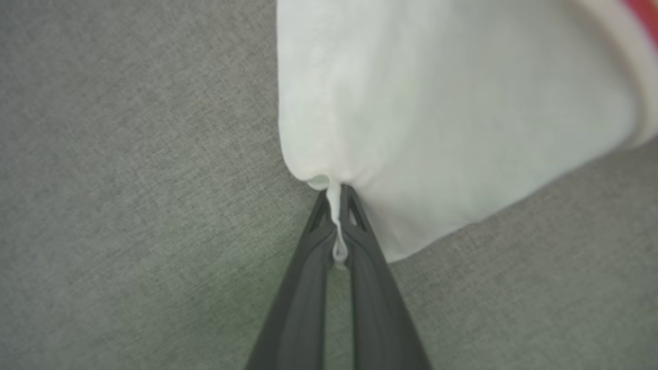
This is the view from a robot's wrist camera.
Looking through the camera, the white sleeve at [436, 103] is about 88 millimetres away.
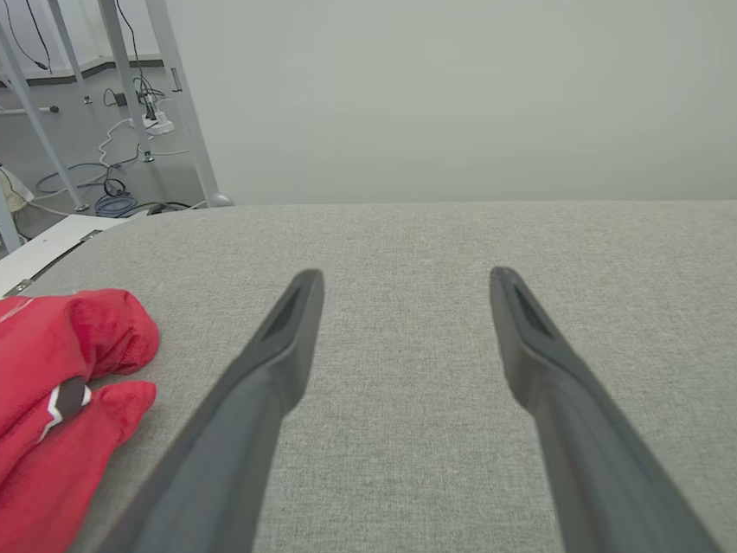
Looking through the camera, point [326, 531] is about 205 millimetres away.
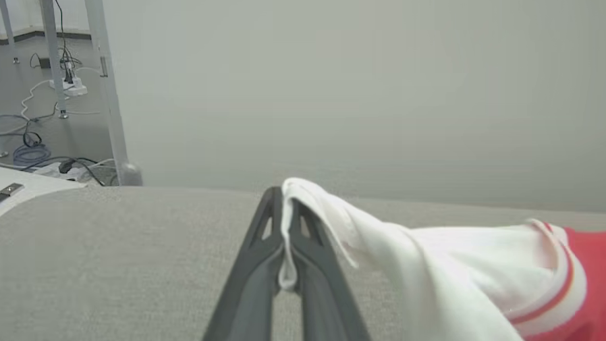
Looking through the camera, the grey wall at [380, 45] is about 532 millimetres away.
